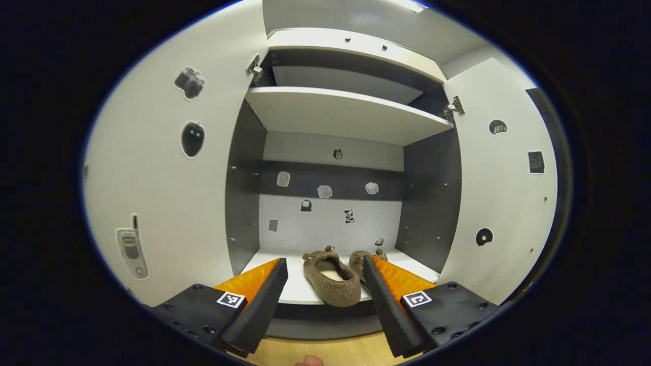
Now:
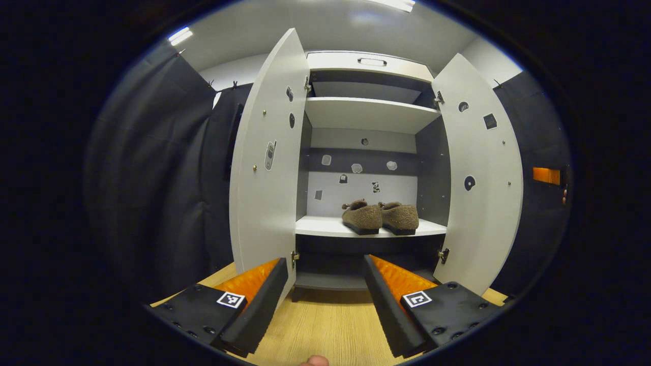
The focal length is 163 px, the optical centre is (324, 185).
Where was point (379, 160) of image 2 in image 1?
[355, 181]
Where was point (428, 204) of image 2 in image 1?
[416, 238]
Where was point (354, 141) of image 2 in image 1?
[324, 152]
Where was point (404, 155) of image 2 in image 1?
[388, 174]
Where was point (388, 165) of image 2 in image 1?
[367, 188]
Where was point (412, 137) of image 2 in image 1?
[401, 150]
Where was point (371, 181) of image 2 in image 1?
[343, 209]
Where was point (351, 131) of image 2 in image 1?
[321, 139]
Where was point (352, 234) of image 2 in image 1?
[315, 298]
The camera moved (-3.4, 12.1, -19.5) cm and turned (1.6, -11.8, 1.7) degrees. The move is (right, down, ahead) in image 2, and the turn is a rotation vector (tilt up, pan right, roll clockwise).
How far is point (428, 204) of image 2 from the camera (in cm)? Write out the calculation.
Same point in image 1: (416, 238)
Lens distortion: too large to triangulate
Estimated depth ≈ 55.7 cm
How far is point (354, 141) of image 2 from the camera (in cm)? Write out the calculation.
Same point in image 1: (324, 152)
Lens distortion: too large to triangulate
Estimated depth ≈ 70.3 cm
